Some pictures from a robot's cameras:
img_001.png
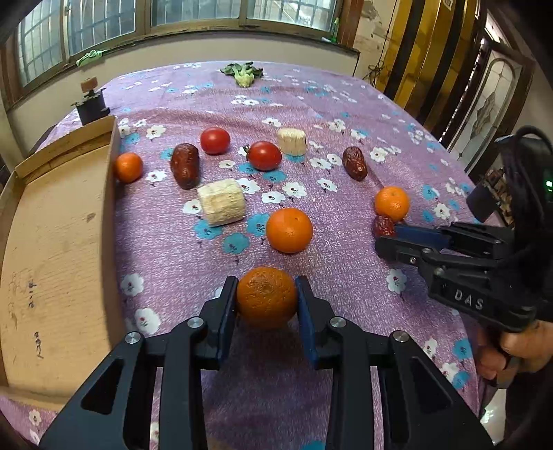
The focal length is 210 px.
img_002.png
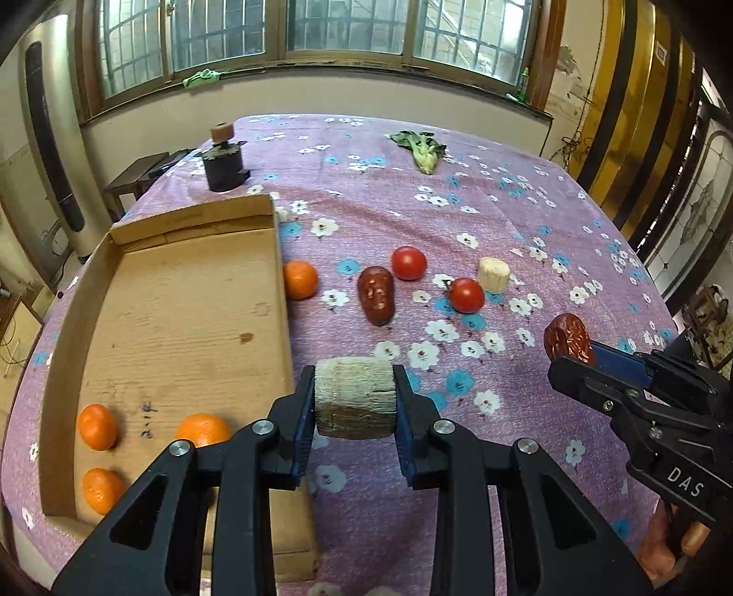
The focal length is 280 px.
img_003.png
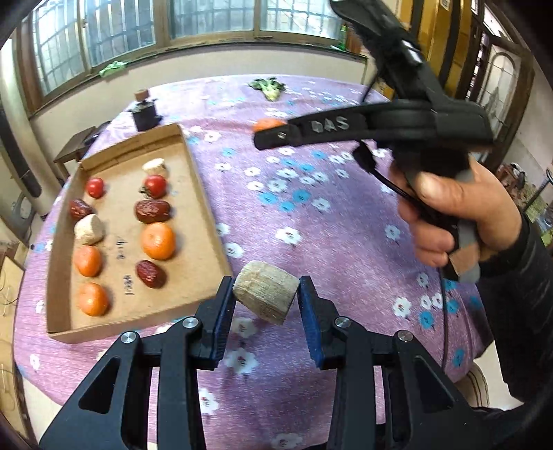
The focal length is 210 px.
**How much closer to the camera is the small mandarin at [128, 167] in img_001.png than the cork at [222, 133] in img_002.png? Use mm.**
128 mm

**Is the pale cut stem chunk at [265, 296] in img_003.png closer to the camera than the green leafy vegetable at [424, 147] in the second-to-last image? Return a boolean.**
True

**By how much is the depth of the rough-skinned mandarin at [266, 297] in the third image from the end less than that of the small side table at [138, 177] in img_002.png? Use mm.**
902 mm

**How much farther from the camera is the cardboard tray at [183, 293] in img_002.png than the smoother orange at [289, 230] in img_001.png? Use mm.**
79 mm

